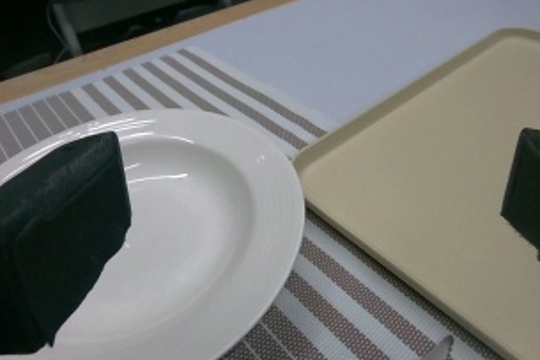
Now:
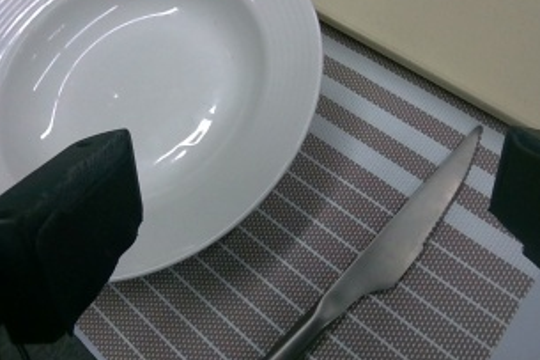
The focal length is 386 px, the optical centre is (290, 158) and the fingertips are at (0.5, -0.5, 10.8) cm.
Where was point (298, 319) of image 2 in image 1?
out of view
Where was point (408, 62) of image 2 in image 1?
[382, 259]
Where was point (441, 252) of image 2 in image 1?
out of view
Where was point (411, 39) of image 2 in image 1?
[389, 240]
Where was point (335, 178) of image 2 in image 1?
out of view
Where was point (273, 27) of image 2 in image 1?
[265, 204]
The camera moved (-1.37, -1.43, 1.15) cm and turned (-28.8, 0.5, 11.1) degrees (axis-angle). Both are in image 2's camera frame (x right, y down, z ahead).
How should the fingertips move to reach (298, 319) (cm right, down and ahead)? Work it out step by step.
In image 1: out of view, so can't triangulate
Estimated depth ≈ 18.2 cm
Right of the camera = (x − centre x) × depth ÷ focal length = (298 − 290) × 18.2 ÷ 386 = 0.4 cm
Down from the camera = (y − centre y) × depth ÷ focal length = (319 − 158) × 18.2 ÷ 386 = 7.6 cm
Offset = (right, down, depth) − fingertips = (0.4, 7.6, 18.2) − (0.5, -0.5, 10.8) = (-0.1, 8.1, 7.4) cm
Would the fingertips close on that exact spot? no
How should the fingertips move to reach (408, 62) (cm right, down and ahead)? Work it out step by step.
In image 1: (382, 259)
Lens distortion: small
Corrected for the turn = (382, 259) rotated by (28.8, -0.5, -11.1) degrees = (378, 42)
Disparity in x = 378 − 408 = -30 px
Pixels from centre = 378 − 290 = 88 px
Depth = (focal length × move right − pixels from centre × move ahead) ÷ disparity = (386 × (-1.37) − 88 × 1.15) ÷ (-30) = (-528.82 − 101.2) ÷ (-30) = -630.02 ÷ (-30) = 21.0 cm
Right of the camera = (x − centre x) × depth ÷ focal length = (408 − 290) × 21.0 ÷ 386 = 6.4 cm
Down from the camera = (y − centre y) × depth ÷ focal length = (62 − 158) × 21.0 ÷ 386 = -5.2 cm
Offset = (right, down, depth) − fingertips = (6.4, -5.2, 21.0) − (0.5, -0.5, 10.8) = (5.9, -4.7, 10.2) cm
Would the fingertips close on that exact spot? no
